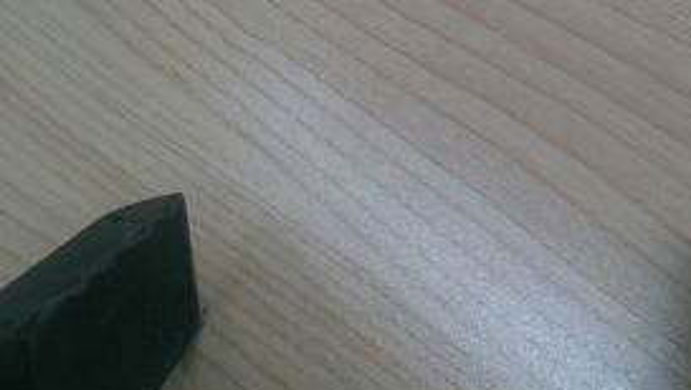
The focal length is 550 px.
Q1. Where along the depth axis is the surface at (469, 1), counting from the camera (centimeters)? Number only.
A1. 12.4

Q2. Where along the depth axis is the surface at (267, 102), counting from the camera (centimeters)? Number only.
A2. 11.9

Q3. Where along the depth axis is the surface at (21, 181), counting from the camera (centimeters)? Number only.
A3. 11.7

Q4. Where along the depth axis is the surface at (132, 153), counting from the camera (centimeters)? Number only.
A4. 11.7

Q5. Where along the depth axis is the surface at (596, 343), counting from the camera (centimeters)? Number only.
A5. 9.0

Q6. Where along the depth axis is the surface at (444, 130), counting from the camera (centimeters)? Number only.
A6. 11.1

